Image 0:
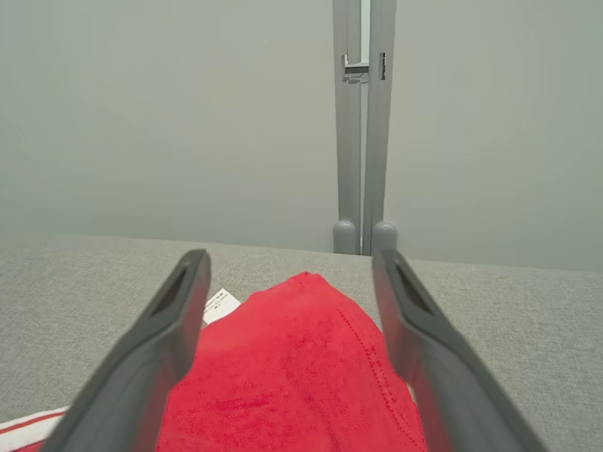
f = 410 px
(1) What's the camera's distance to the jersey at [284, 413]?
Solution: Around 7.8 inches
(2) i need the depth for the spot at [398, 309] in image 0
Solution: Around 3.5 inches
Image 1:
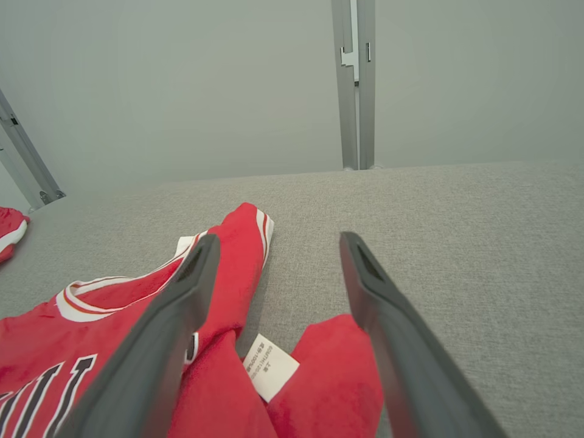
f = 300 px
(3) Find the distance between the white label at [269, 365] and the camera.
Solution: Around 6.7 inches
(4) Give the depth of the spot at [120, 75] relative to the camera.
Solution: Around 28.0 inches
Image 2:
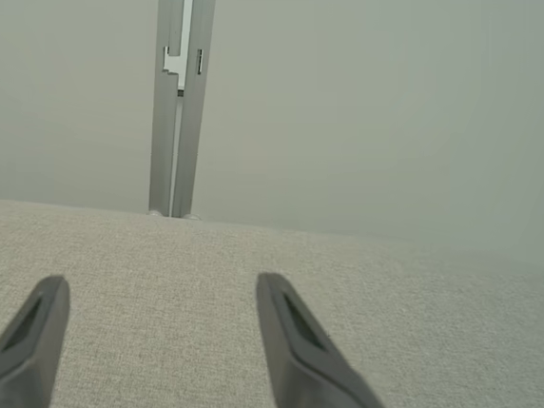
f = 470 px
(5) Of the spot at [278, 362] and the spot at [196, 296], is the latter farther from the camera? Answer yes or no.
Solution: Yes
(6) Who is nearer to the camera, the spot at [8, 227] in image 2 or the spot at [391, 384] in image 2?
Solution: The spot at [391, 384] in image 2
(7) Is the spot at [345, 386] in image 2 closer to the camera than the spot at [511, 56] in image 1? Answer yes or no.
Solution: Yes
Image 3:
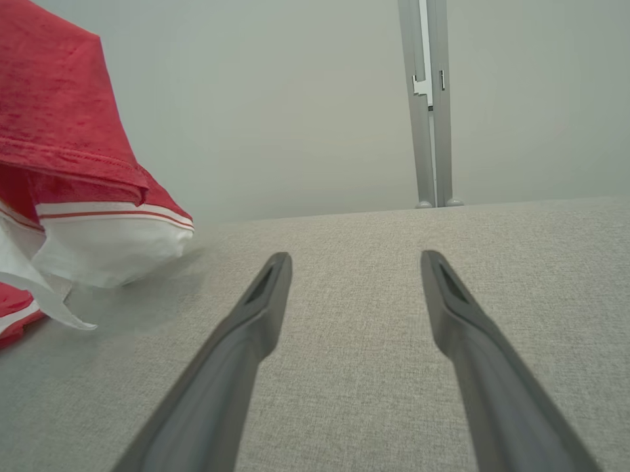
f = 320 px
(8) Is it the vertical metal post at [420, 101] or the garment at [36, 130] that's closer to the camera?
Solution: The garment
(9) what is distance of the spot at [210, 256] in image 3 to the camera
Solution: Around 17.0 inches
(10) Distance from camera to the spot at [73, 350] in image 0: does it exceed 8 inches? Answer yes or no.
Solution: Yes
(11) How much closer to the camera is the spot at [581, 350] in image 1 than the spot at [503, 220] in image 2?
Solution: 26.4 inches
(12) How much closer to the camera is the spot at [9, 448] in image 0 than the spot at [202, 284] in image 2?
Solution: 5.2 inches
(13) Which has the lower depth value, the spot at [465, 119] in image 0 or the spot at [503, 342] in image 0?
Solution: The spot at [503, 342] in image 0
